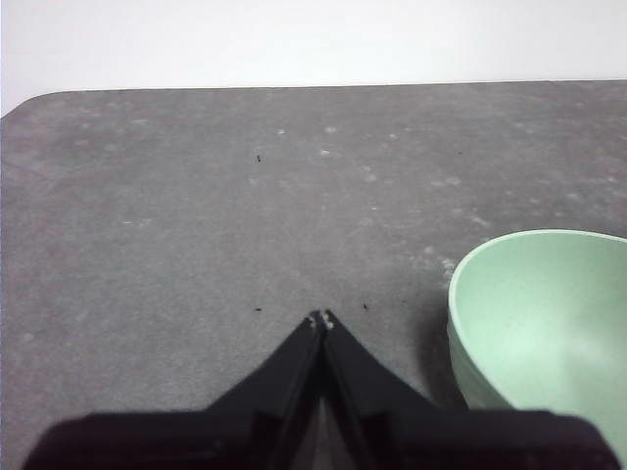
[INFO] the green bowl at pixel (544, 324) z distance from camera: 0.27 m.
[INFO] pixel (169, 207) ↔ the green bowl at pixel (544, 324) distance: 0.32 m.
[INFO] more remote of pixel (576, 265) and pixel (91, 96): Pixel (91, 96).
[INFO] range to pixel (573, 23): 0.74 m.
[INFO] pixel (409, 61) distance to camera: 0.74 m.
[INFO] distance from camera to pixel (184, 32): 0.67 m.
